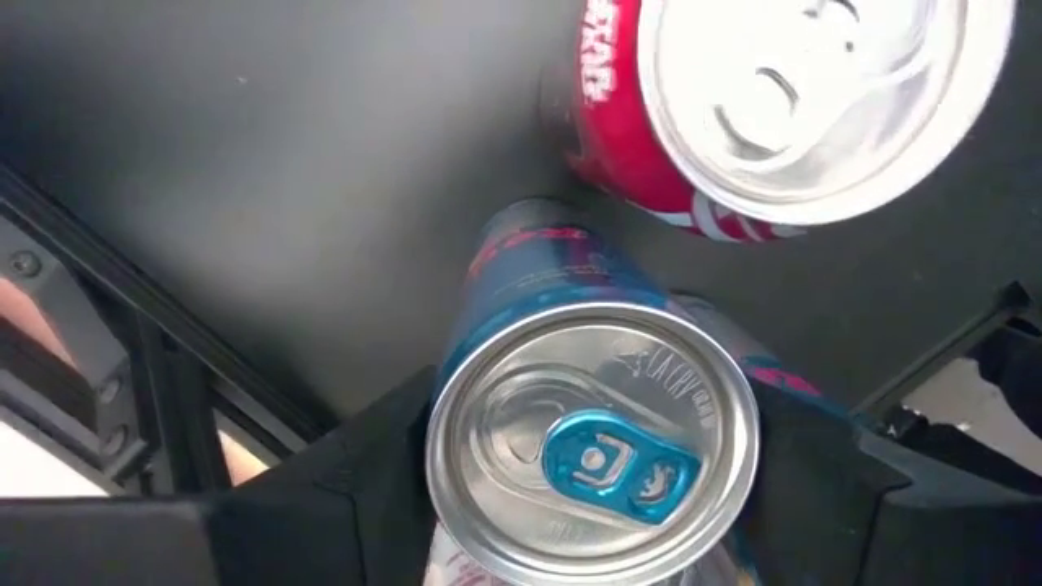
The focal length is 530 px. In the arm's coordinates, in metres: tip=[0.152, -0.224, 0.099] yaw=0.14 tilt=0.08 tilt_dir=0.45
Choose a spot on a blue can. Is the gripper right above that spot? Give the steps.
Blue can: pixel (595, 456)
Spot straight below the gripper: (574, 391)
Gap right in the image ≈ -0.002 m
Gap up in the image ≈ 0.005 m (measured parallel to the ground, though from here the point appears below the landing spot)
Image right, in the arm's axes = (cos(yaw), sin(yaw)) = (cos(0.14), sin(0.14)) = (0.990, 0.140)
Image up, in the arm's axes = (-sin(yaw), cos(yaw)) = (-0.140, 0.990)
Move = gap right × image right + gap up × image up = -0.002 × (0.990, 0.140) + 0.005 × (-0.140, 0.990) = (-0.003, 0.005) m
Target = tip + move = (0.152, -0.224) + (-0.003, 0.005) = (0.149, -0.219) m
Length of the move = √((-0.003)² + 0.005²) = 0.006 m
Lined up (within 0.02 m)? 0.006 < 0.02, so yes
